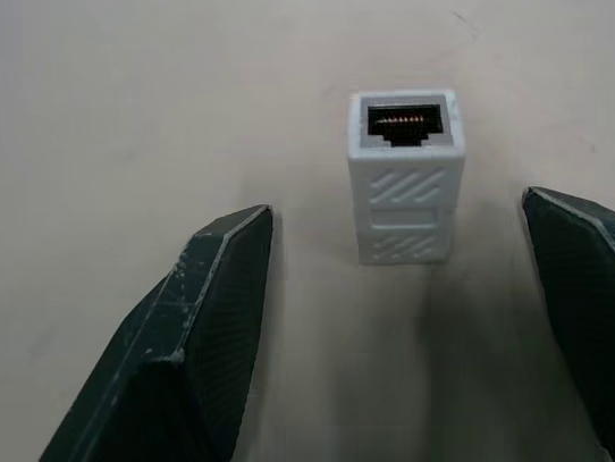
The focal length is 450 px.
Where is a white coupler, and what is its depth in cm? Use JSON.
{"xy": [404, 173], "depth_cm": 8.1}
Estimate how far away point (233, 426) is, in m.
0.071
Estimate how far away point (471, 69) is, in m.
0.138
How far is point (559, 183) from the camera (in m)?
0.107
